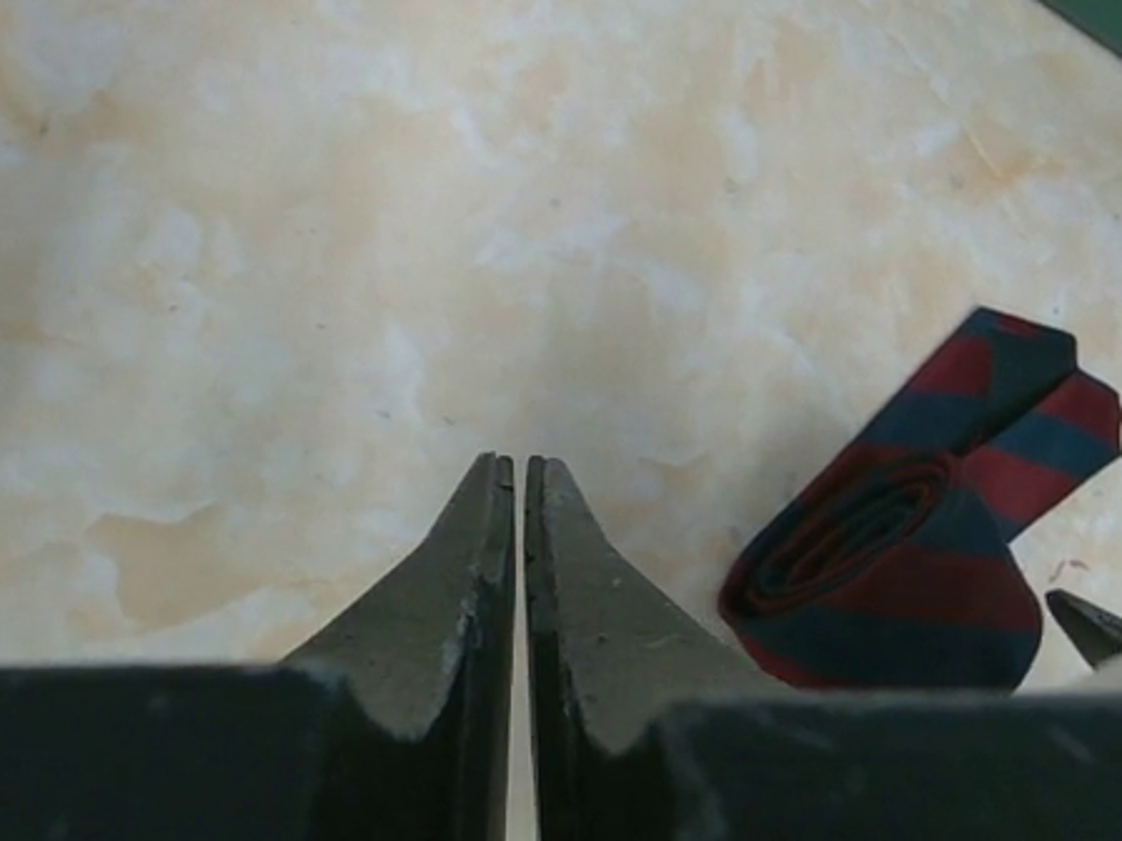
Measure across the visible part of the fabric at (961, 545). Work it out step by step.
True size ≈ 7.8 cm
Endpoints: (853, 440), (1040, 621)
Apparent size = √((1040 − 853)² + (621 − 440)²) = 260 px
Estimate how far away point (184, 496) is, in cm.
26.4
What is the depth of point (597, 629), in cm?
8.9
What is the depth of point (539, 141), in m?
0.316
